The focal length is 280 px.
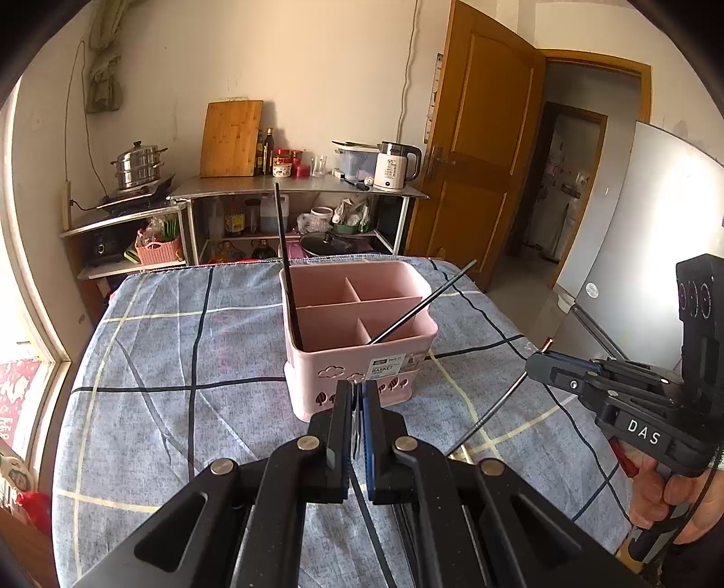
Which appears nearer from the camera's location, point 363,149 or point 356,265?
point 356,265

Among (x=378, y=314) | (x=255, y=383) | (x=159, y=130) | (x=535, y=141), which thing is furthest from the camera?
(x=535, y=141)

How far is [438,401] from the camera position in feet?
1.10

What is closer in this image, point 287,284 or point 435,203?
point 287,284

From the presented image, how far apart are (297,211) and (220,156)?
0.57m

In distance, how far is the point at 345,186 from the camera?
4.022 ft

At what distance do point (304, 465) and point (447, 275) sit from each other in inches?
23.80

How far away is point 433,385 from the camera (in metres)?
0.36

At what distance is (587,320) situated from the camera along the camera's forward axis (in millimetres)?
765

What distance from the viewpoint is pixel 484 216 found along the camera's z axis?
1.59 meters

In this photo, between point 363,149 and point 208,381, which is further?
point 363,149

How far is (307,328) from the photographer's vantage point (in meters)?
0.27

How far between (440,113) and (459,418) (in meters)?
1.43

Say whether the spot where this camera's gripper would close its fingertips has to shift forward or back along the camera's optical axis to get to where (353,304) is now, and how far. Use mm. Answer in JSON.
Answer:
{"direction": "forward", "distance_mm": 144}

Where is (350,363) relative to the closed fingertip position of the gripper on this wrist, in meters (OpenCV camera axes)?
(-0.008, 0.009, 0.127)

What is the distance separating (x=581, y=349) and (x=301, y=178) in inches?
58.71

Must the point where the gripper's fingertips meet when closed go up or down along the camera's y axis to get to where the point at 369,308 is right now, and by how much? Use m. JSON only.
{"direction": "up", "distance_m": 0.043}

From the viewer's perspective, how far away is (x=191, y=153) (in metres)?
1.14

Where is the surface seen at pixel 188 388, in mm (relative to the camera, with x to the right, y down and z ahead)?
(-214, 89, 293)

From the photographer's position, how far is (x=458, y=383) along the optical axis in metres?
0.36

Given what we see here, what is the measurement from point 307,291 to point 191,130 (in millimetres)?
1522

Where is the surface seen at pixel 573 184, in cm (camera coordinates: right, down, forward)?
(291.1, -179.5, 262.1)

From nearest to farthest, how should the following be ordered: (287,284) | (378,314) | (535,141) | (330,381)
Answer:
1. (287,284)
2. (330,381)
3. (378,314)
4. (535,141)

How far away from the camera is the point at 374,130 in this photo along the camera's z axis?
1390 millimetres

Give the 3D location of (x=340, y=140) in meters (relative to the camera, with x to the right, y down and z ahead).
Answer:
(-0.107, -1.021, 1.383)

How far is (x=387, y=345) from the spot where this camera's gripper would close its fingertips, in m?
0.13

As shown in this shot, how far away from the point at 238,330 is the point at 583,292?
1.09 metres
